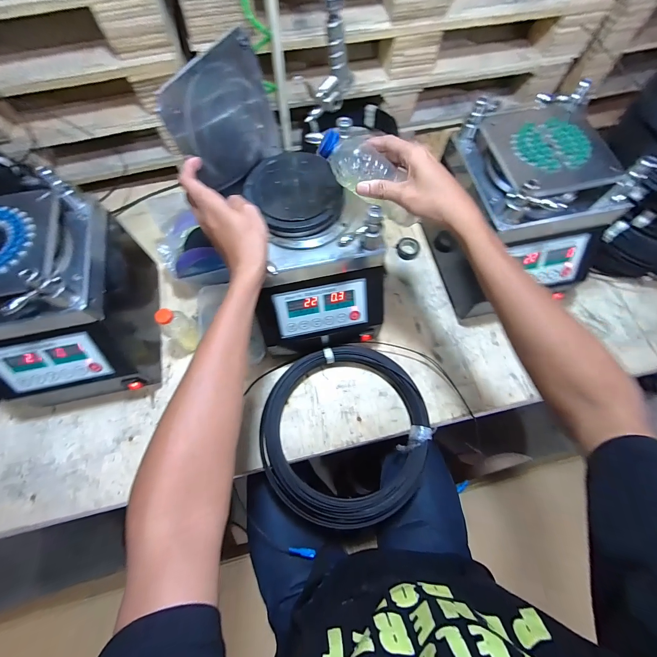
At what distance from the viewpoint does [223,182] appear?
45.8 centimetres

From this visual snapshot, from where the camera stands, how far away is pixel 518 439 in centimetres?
126.3

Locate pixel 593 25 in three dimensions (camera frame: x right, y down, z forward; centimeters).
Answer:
(70.2, -80.5, 82.5)

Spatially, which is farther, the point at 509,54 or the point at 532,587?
the point at 509,54

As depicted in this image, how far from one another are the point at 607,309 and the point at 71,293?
38.84 inches

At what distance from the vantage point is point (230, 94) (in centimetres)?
41.1

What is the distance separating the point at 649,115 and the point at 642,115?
0.043 ft

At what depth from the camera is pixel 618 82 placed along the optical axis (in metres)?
0.930

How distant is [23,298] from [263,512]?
531 mm

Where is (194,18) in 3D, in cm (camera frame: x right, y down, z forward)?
(-27.1, -62.7, 62.9)

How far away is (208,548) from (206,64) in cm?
50.1

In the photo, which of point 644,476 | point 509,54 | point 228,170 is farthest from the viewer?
point 509,54

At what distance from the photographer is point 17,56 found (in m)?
0.720

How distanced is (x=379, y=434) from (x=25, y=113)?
45.03 inches

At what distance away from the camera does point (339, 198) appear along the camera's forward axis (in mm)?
470

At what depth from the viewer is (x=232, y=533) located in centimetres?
62.3

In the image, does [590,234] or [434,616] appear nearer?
[434,616]

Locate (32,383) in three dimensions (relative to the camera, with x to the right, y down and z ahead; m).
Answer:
(-0.476, 0.088, 0.500)

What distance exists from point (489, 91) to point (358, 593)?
4.588 feet

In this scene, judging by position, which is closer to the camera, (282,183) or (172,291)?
(282,183)

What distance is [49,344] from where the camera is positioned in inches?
18.81

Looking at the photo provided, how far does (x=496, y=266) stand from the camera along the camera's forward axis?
34.8 centimetres

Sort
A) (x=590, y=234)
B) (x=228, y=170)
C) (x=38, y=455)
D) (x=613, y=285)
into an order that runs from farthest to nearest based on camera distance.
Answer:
(x=613, y=285) → (x=38, y=455) → (x=590, y=234) → (x=228, y=170)
